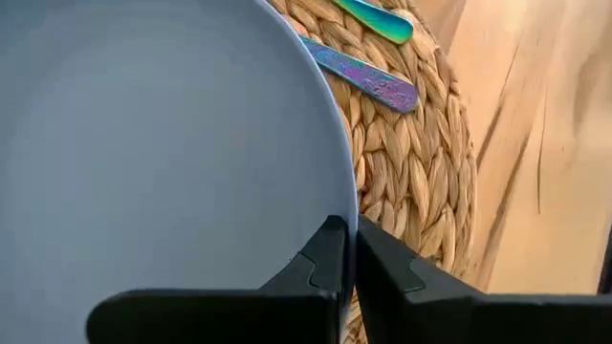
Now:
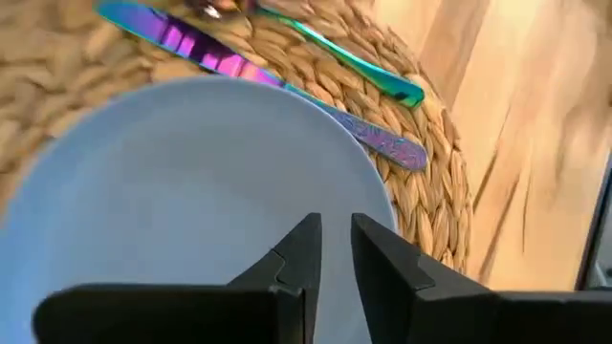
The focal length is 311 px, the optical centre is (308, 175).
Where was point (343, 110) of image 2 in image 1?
[320, 43]
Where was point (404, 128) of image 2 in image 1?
[392, 66]
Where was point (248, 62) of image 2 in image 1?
out of view
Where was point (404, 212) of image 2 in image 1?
[394, 160]
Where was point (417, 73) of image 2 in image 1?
[405, 8]
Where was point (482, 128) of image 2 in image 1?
[484, 74]
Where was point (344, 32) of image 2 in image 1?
out of view
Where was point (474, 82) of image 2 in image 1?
[473, 23]
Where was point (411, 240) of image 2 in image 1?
[403, 192]
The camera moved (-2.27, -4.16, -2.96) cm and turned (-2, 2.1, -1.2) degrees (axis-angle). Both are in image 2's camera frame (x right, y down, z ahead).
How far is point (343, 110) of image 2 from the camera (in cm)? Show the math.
In image 1: (320, 43)
Lens distortion: small
With the camera's turn undone = (320, 43) rotated by (2, -2.1, 1.2) degrees = (312, 30)
Disparity in y = 30 − 110 = -80 px
Pixels from centre = 30 − 175 = -145 px
Depth = (focal length × move down − pixels from centre × move ahead) ÷ disparity = (311 × (-4.16) − (-145) × (-2.96)) ÷ (-80) = (-1293.76 − 429.2) ÷ (-80) = -1722.96 ÷ (-80) = 21.5 cm
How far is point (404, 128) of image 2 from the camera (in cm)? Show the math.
In image 1: (392, 66)
Lens distortion: small
With the camera's turn undone = (392, 66) rotated by (2, -2.1, 1.2) degrees = (383, 56)
Disparity in y = 56 − 128 = -72 px
Pixels from centre = 56 − 175 = -119 px
Depth = (focal length × move down − pixels from centre × move ahead) ÷ disparity = (311 × (-4.16) − (-119) × (-2.96)) ÷ (-72) = (-1293.76 − 352.24) ÷ (-72) = -1646 ÷ (-72) = 22.9 cm
